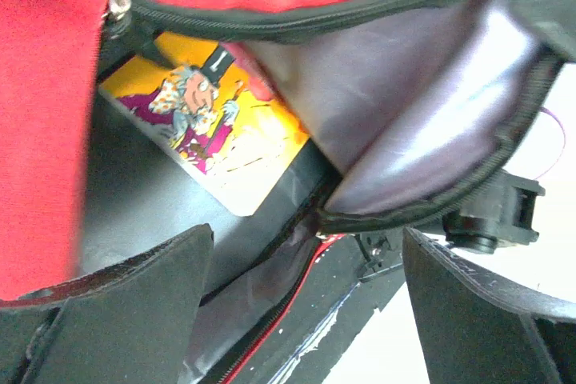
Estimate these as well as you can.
Q: Sideways adjustment for the black zipper at column 290, row 27?
A: Left by 8 mm.
Q: What's the camera's distance to the black zipper at column 290, row 27?
A: 145 mm.
